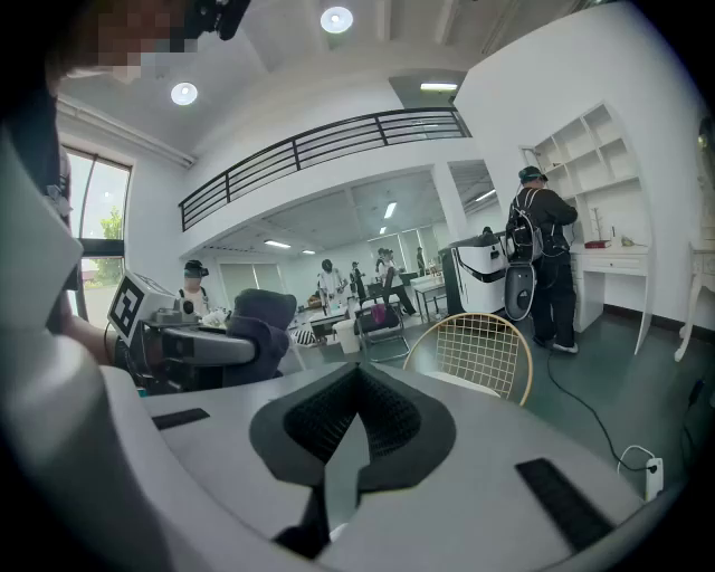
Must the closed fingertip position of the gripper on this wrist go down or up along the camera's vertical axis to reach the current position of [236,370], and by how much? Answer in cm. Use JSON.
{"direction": "down", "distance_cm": 3.6}

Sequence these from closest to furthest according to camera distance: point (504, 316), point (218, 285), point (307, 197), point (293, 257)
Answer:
point (504, 316) < point (307, 197) < point (218, 285) < point (293, 257)

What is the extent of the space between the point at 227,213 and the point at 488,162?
182.20 inches

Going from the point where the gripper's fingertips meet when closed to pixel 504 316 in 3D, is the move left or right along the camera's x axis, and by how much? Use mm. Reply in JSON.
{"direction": "right", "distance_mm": 1607}

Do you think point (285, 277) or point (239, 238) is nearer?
point (239, 238)

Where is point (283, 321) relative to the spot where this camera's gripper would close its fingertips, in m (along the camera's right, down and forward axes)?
(-0.078, -0.007, 0.069)

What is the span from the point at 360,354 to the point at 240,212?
3.00 metres

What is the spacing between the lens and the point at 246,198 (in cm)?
241.8

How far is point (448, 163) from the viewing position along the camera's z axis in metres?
2.28

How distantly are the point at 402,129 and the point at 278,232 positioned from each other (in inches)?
148.04

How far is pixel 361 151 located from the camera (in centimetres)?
239.1

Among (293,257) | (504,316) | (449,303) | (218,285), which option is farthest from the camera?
(293,257)

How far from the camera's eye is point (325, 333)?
2.71 meters

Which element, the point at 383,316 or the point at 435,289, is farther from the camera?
the point at 435,289

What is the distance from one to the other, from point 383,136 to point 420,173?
1.08 meters

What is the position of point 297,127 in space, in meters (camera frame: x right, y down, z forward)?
(-1.157, -2.839, 2.409)

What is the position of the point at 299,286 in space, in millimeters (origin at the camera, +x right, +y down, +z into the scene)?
(-2268, 256, 6193)

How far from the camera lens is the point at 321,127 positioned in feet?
7.80

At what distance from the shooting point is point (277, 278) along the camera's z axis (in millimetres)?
6108

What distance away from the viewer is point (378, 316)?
5.428ft

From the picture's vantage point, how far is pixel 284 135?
2438 millimetres

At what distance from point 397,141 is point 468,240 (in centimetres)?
218.6

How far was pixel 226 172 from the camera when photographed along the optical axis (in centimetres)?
255.8

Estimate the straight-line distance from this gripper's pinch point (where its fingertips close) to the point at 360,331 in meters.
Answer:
1.69

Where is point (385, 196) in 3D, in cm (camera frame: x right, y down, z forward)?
(63.9, -204.0, 383.6)

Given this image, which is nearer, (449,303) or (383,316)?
(383,316)

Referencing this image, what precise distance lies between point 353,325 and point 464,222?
2.24m
